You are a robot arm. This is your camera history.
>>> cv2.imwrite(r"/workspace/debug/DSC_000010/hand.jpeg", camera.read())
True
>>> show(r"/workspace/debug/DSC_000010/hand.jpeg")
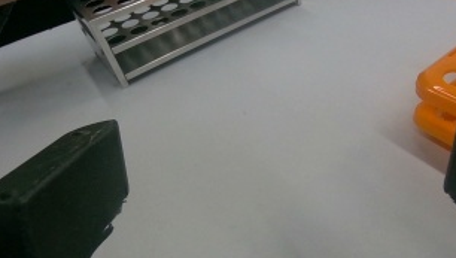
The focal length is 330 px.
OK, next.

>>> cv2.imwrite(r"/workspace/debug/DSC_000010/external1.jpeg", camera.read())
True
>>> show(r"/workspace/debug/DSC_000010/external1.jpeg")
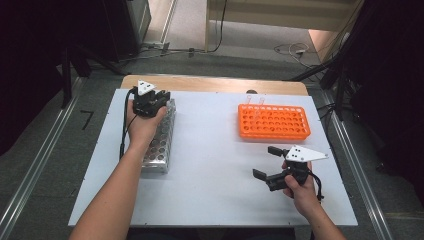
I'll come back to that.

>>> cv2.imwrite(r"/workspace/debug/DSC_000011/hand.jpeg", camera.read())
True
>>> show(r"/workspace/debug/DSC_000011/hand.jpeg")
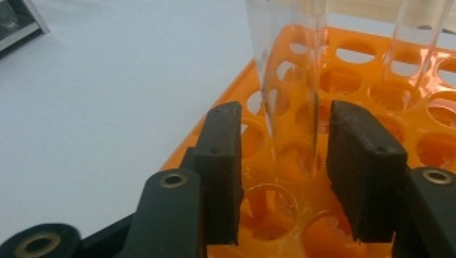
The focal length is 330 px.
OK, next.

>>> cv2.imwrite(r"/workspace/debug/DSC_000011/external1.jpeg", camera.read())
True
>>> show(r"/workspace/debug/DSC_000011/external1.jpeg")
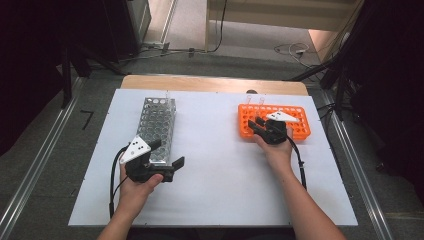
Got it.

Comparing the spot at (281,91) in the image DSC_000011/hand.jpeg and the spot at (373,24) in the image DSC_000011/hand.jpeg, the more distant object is the spot at (373,24) in the image DSC_000011/hand.jpeg.
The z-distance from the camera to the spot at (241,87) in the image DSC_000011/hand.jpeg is 13.5 centimeters.
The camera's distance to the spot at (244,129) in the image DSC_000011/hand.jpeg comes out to 11.8 centimeters.
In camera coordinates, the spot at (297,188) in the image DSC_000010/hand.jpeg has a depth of 20.8 centimeters.
